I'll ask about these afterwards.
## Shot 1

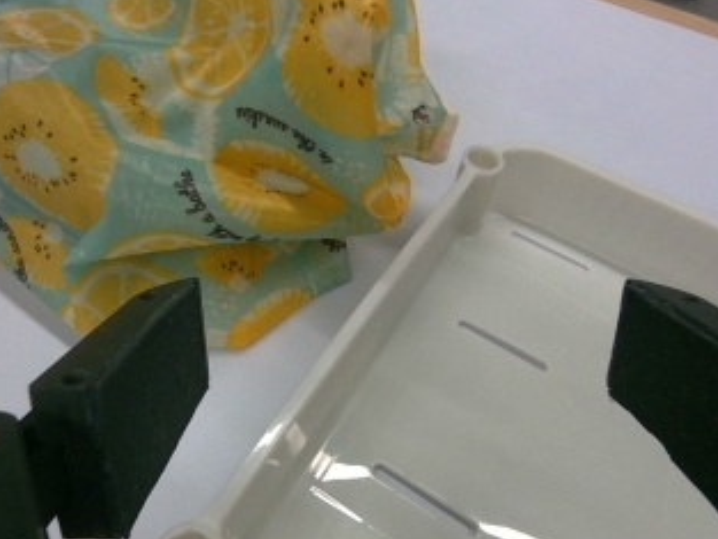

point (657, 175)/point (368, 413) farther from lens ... point (657, 175)
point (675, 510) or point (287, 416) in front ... point (287, 416)
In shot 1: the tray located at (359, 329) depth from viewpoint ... 14.6 cm
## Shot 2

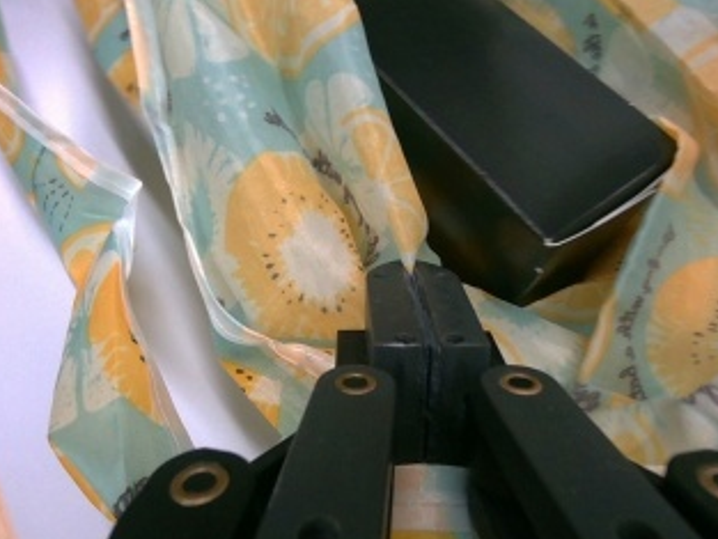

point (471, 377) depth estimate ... 8.0 cm
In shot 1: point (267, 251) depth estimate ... 18.2 cm
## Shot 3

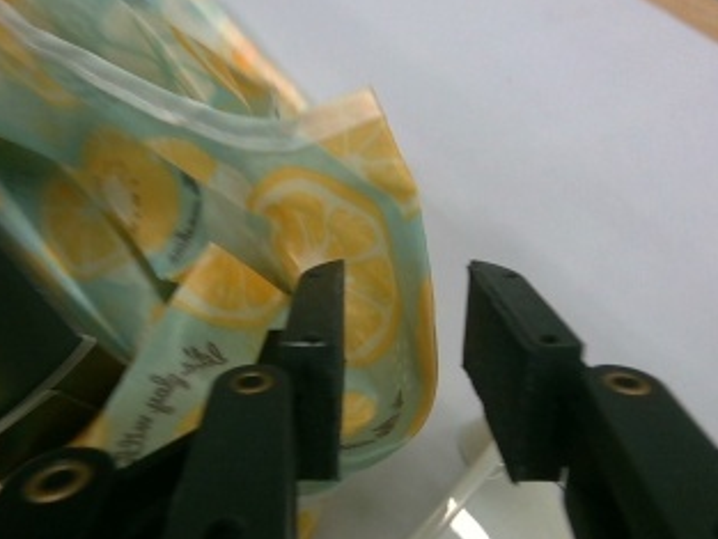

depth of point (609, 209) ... 21.4 cm
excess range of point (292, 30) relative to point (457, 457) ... 8.3 cm
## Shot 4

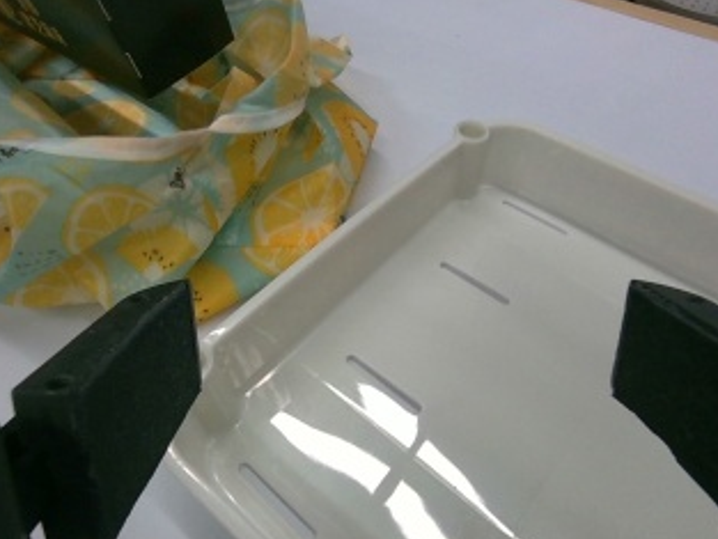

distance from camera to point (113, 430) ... 6.8 cm
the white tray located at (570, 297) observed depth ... 21.4 cm
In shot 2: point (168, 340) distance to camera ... 14.0 cm
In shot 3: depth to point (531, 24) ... 26.6 cm
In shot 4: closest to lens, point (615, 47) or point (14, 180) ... point (14, 180)
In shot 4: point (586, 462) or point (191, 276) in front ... point (586, 462)
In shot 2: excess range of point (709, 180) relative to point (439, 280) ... 2.1 cm
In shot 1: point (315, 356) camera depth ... 17.7 cm
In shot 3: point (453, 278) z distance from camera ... 19.2 cm
